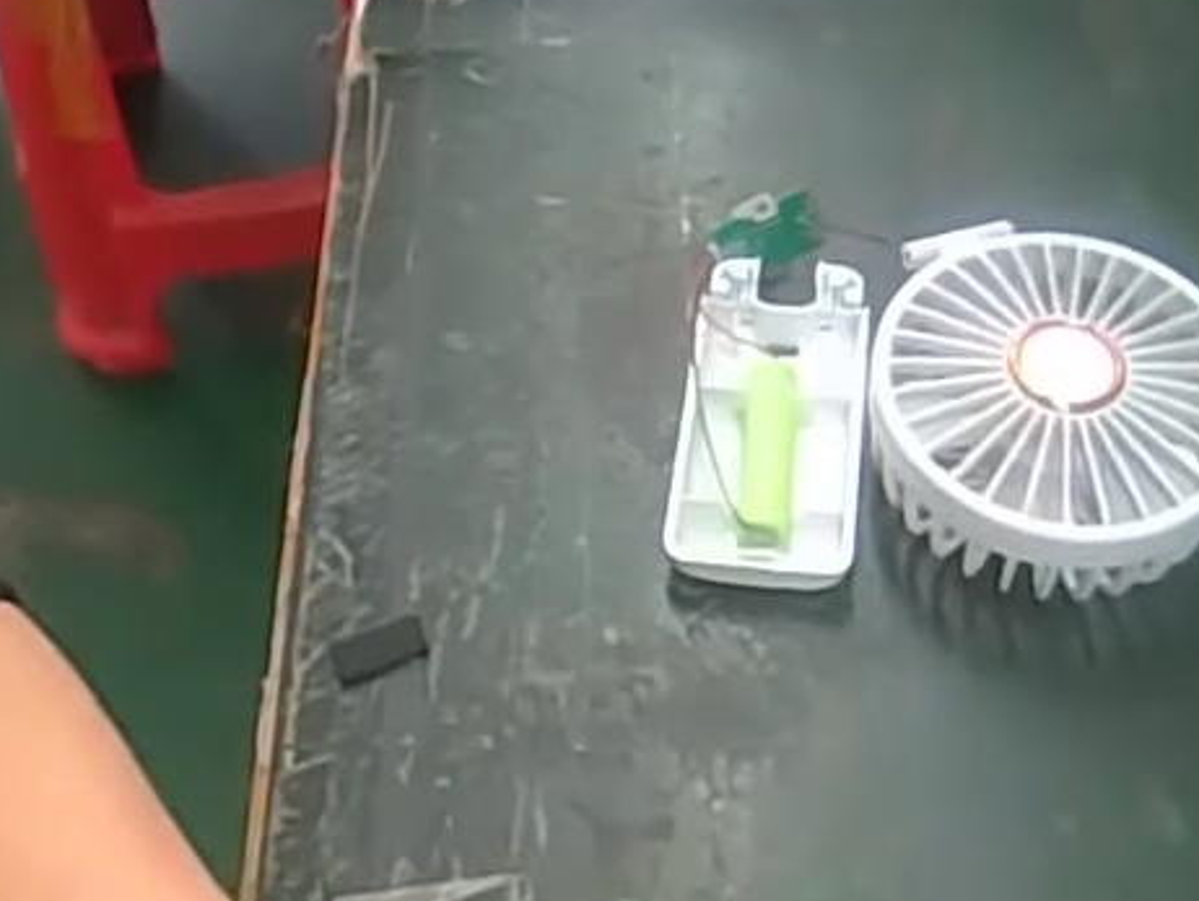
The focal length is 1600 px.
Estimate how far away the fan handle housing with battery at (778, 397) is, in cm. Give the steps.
Endpoints: (786, 201), (746, 590)
Actual size: about 10.1 cm
Size in the image = sqrt((786 - 746)^2 + (590 - 201)^2) = 391 px
Depth = focal length * actual size / size in the image = 1600 * 10.1 / 391 = 41.3 cm
